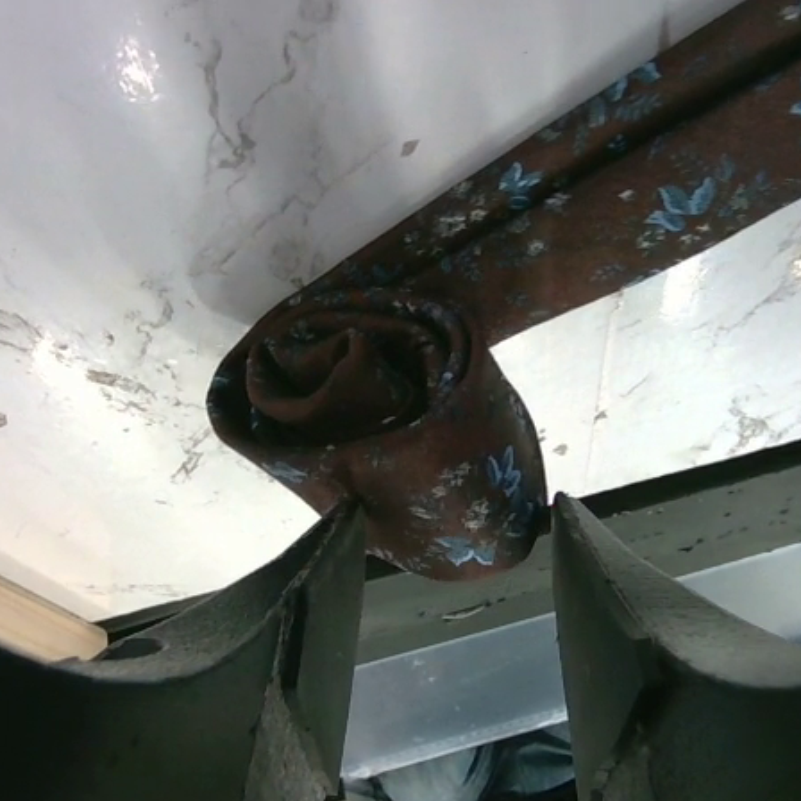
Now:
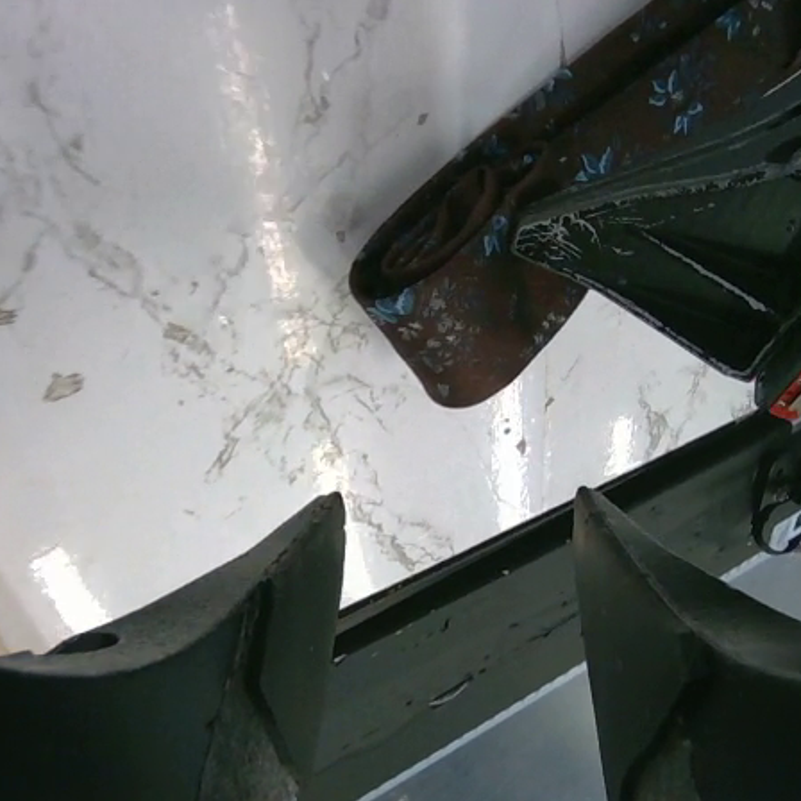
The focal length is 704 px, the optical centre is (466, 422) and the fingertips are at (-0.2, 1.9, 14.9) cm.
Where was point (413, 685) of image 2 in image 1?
[429, 604]
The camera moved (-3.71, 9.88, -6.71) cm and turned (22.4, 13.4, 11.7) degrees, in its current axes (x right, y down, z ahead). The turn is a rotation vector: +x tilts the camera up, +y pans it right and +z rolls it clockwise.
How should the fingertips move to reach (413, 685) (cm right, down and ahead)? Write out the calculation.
Match in image 1: (429, 604)
Lens distortion: small
With the camera's turn undone = (429, 604) rotated by (-22.4, -13.4, -11.7) degrees = (312, 990)
Parallax in y = 990 - 685 = 305 px
Pixels from centre = 990 - 422 = 568 px
Depth = (focal length · move down - pixels from centre · move ahead) / parallax = (704 · 9.88 - 568 · (-6.71)) / 305 = (6955.52 - (-3811.28)) / 305 = 10766.8 / 305 = 35.3 cm
Right of the camera = (x - centre x) · depth / focal length = (413 - 466) · 35.3 / 704 = -2.7 cm
Down from the camera = (y - centre y) · depth / focal length = (685 - 422) · 35.3 / 704 = 13.2 cm
From the fingertips = (right, down, depth) - fingertips = (-2.7, 13.2, 35.3) - (-0.2, 1.9, 14.9) = (-2.5, 11.3, 20.4) cm
Between the fingers? no
